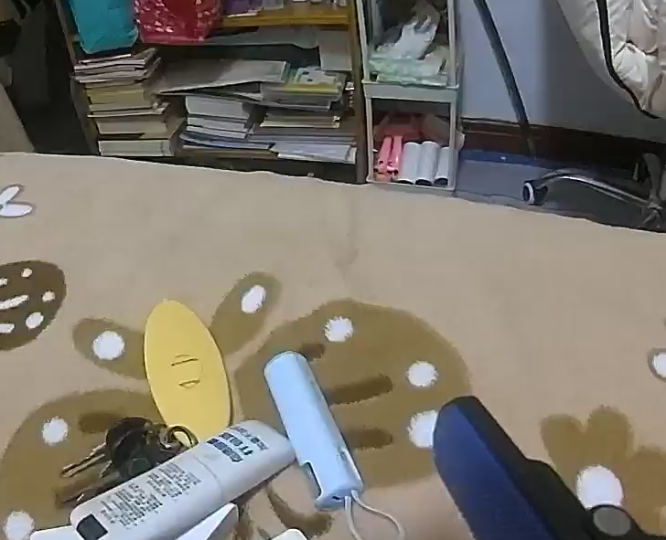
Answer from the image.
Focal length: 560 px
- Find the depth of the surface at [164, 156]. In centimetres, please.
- 131 centimeters.
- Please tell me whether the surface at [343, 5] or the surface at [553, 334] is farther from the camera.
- The surface at [343, 5].
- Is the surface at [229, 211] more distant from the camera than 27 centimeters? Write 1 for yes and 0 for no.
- 1
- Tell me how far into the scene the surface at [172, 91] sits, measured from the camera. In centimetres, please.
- 120 centimeters.
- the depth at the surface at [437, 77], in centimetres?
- 105 centimeters.
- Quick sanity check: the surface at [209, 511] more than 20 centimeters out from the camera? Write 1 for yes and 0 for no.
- 1
